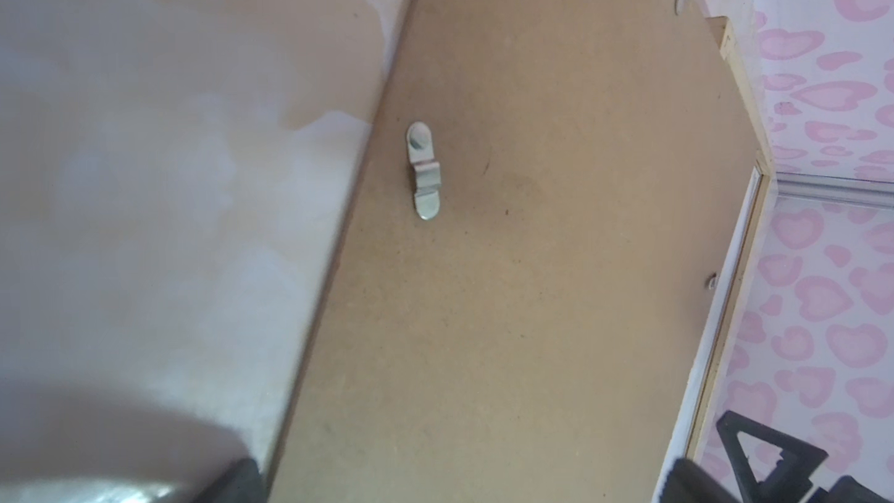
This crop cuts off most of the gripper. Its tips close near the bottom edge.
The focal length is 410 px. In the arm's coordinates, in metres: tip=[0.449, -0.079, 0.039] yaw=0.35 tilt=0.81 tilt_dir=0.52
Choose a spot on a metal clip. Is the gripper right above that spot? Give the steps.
Metal clip: pixel (423, 172)
Where the gripper would land: (369, 411)
Gap right in the image ≈ 0.022 m
Gap up in the image ≈ 0.059 m
Image right, in the arm's axes = (cos(yaw), sin(yaw)) = (cos(0.35), sin(0.35)) = (0.939, 0.343)
Image up, in the arm's axes = (-sin(yaw), cos(yaw)) = (-0.343, 0.939)
Move = gap right · image right + gap up · image up = 0.022 · (0.939, 0.343) + 0.059 · (-0.343, 0.939) = (0.000, 0.063) m
Goal = tip + move = (0.449, -0.079) + (0.000, 0.063) = (0.449, -0.016) m
Distance to move = √(0.000² + 0.063²) = 0.063 m
Lined up (within 0.02 m)? 0.063 ≥ 0.02, so no
